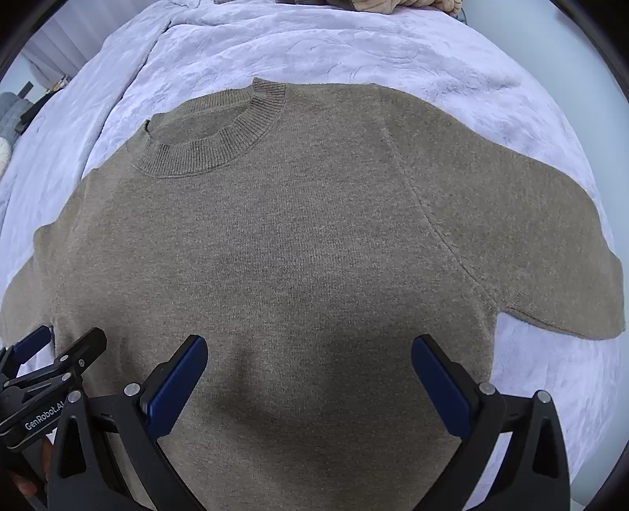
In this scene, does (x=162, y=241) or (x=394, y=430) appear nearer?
(x=394, y=430)

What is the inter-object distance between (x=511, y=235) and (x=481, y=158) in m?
0.071

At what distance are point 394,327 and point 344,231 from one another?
7.0 cm

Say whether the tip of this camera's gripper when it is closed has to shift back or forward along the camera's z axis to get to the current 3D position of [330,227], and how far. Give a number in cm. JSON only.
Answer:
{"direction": "forward", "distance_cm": 2.8}

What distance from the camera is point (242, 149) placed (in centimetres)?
17.6

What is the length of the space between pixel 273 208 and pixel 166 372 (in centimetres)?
12.4

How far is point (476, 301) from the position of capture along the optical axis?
0.140 m

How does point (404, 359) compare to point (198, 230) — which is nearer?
point (404, 359)

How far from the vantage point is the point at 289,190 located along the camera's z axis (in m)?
0.164

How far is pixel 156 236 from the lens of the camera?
0.548ft

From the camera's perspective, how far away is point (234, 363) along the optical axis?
0.484 feet

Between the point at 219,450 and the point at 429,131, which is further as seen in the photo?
the point at 429,131

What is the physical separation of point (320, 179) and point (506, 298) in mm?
166

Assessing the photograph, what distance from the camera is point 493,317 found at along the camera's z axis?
0.135 metres

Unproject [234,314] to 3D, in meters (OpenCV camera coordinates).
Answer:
(-0.050, 0.032, 0.153)

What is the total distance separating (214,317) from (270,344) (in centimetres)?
4.3

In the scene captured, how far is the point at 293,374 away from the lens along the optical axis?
5.65 inches

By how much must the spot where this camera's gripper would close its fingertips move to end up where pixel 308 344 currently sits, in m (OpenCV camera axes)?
(-0.001, 0.013, 0.016)

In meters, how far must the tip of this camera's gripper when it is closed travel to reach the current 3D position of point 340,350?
0.028

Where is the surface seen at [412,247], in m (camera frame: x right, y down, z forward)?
(0.068, -0.013, 0.148)

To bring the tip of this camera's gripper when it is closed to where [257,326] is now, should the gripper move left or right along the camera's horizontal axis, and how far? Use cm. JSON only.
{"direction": "left", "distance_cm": 3.5}

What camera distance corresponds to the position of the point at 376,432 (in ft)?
0.428

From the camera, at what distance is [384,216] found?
0.511ft

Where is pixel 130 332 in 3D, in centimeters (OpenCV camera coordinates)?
(-15.1, 5.5, 15.7)

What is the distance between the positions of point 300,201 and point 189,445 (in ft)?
0.693
